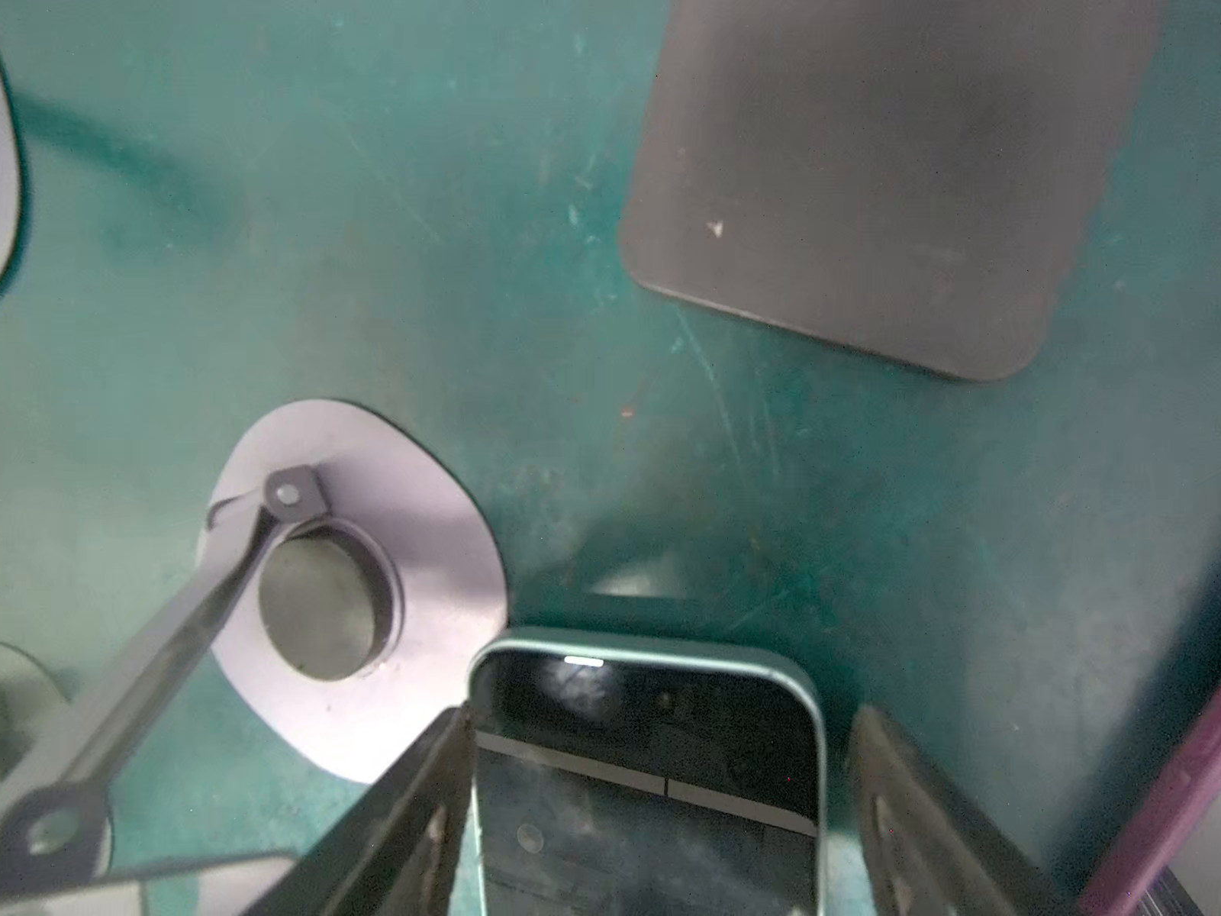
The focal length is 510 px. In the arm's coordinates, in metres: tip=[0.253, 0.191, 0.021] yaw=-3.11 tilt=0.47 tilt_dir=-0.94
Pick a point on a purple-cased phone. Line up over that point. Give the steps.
Purple-cased phone: pixel (1199, 752)
Where the gripper would land: (660, 730)
Error right in the picture ≈ 0.084 m
Error up in the picture ≈ 0.006 m (measured in the arm's xy plane; from this camera angle, the point appears below the landing spot)
Picture right, in the arm's axes = (cos(yaw), sin(yaw)) = (cos(-3.11), sin(-3.11)) = (-1.000, -0.032)
Picture up, in the arm's axes = (-sin(yaw), cos(yaw)) = (0.032, -1.000)
Move = error right × picture right + error up × picture up = 0.084 × (-1.000, -0.032) + 0.006 × (0.032, -1.000) = (-0.084, -0.009) m
Goal = tip + move = (0.253, 0.191) + (-0.084, -0.009) = (0.169, 0.182) m
Length of the move = √((-0.084)² + (-0.009)²) = 0.084 m
Lined up before the move (within 0.02 m)? 0.084 ≥ 0.02, so no
